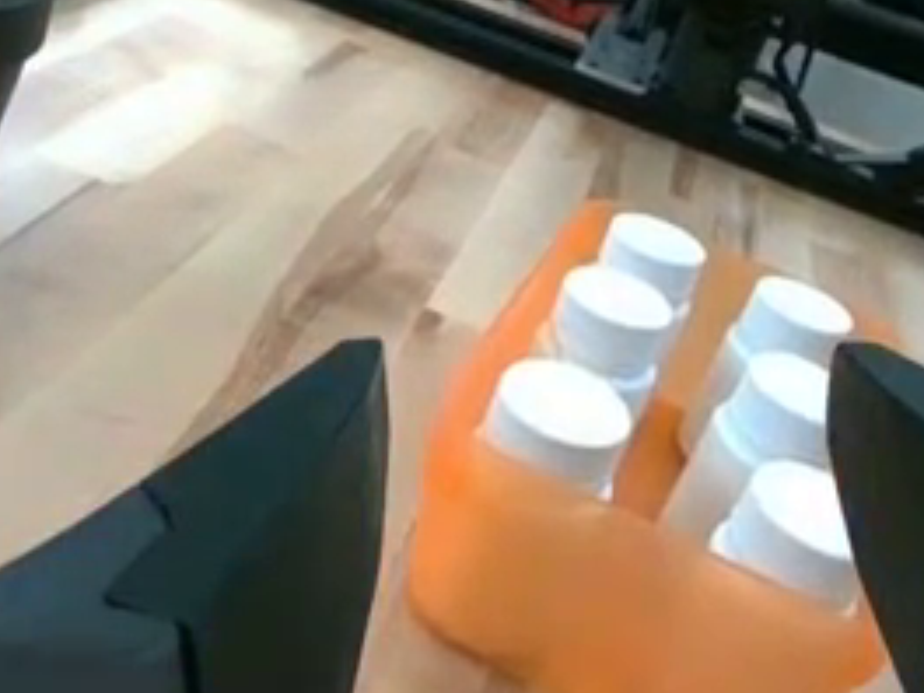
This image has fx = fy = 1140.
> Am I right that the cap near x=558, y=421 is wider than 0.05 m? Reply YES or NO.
NO
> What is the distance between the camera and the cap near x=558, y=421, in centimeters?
28.4
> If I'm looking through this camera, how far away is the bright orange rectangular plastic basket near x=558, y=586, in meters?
0.285
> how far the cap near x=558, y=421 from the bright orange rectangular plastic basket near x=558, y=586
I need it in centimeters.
4.2
